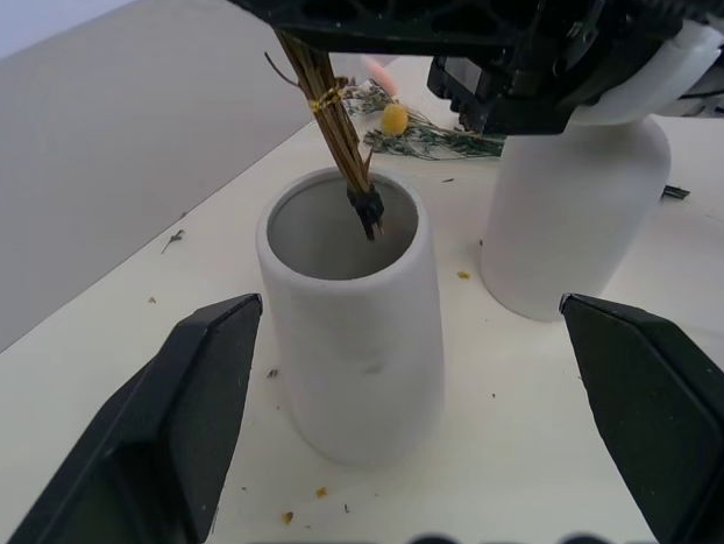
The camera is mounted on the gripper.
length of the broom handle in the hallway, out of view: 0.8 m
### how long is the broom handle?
0.8 m

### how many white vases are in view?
two

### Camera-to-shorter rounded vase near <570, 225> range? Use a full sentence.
Relative to the camera, the shorter rounded vase near <570, 225> sits at a depth of 214 millimetres.

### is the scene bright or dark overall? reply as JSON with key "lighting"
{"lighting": "bright"}

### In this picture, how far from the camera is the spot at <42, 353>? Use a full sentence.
The picture puts the spot at <42, 353> at a depth of 290 millimetres.

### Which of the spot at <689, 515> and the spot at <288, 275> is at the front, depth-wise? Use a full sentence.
Depth-wise, of the spot at <689, 515> and the spot at <288, 275>, the nearer is the spot at <689, 515>.

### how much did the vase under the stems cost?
can't tell from the photo

